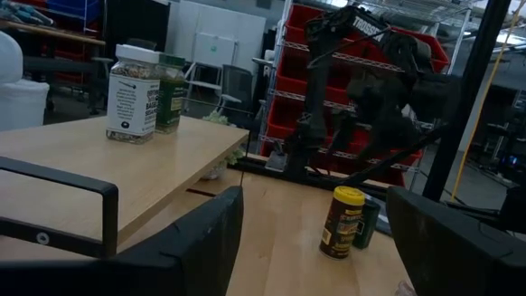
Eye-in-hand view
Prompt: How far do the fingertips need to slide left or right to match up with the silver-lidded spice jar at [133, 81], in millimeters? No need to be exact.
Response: For the silver-lidded spice jar at [133, 81]: 183 millimetres left.

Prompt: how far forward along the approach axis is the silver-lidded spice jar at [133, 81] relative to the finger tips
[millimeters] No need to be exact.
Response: About 226 millimetres along the axis.

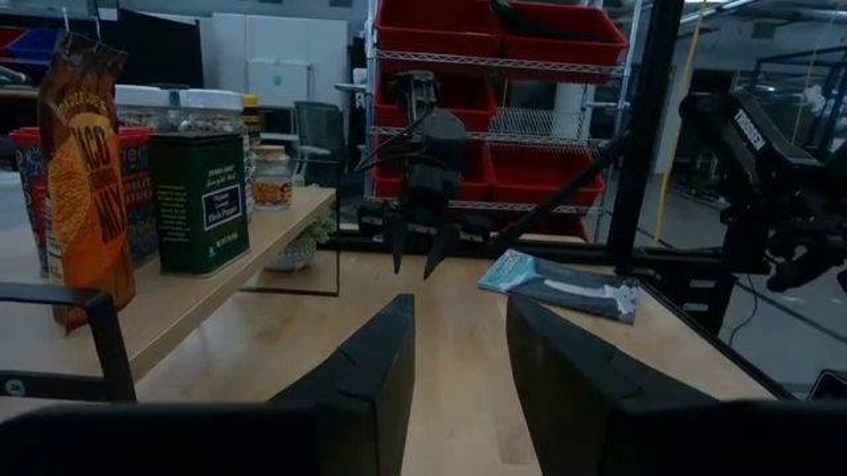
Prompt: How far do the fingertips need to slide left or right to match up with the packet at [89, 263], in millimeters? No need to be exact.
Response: For the packet at [89, 263]: 161 millimetres left.

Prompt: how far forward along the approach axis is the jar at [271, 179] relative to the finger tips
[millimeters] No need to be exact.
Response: About 302 millimetres along the axis.

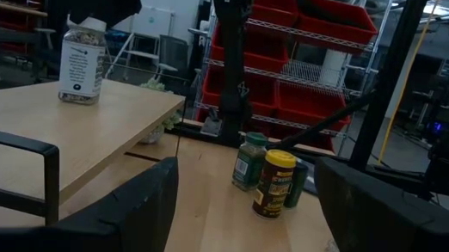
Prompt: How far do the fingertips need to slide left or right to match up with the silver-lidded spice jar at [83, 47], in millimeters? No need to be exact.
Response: For the silver-lidded spice jar at [83, 47]: 173 millimetres left.

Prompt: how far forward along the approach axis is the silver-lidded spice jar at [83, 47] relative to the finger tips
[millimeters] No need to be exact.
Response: About 230 millimetres along the axis.

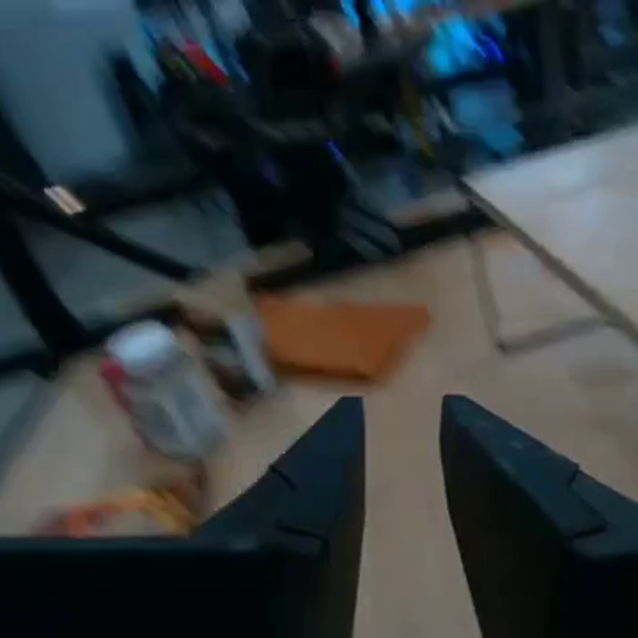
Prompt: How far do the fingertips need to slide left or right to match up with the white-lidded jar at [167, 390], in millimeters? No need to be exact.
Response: For the white-lidded jar at [167, 390]: 146 millimetres left.

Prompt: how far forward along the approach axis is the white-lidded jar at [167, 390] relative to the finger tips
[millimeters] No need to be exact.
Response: About 292 millimetres along the axis.

